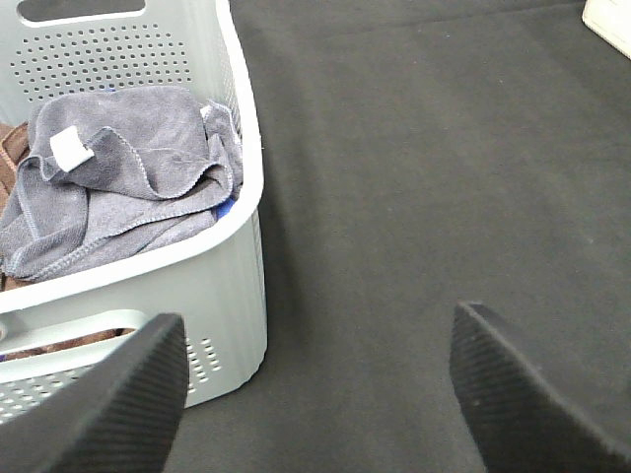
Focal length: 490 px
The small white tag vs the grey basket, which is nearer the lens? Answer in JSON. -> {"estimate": "grey basket"}
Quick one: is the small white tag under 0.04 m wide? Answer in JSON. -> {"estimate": true}
